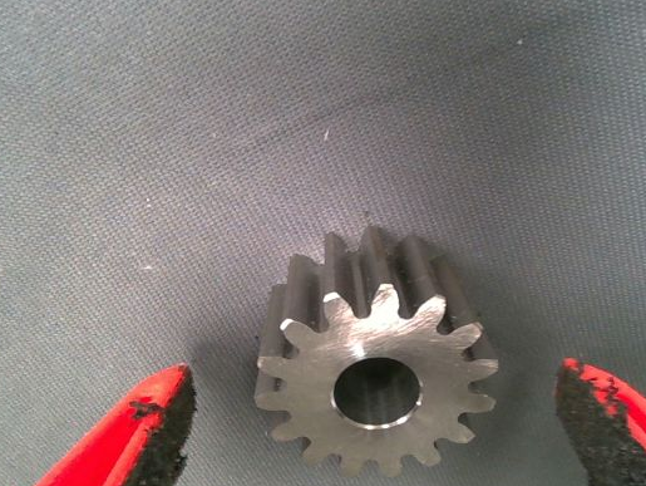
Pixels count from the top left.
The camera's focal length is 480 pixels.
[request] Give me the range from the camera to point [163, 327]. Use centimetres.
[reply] About 10.8 centimetres.
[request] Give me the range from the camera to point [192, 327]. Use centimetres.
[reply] About 10.8 centimetres.
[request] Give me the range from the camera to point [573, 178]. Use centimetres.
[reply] About 9.6 centimetres.
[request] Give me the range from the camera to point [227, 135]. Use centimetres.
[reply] About 9.1 centimetres.
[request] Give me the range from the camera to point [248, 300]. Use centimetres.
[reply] About 10.5 centimetres.
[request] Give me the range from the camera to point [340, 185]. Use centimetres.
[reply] About 9.6 centimetres.
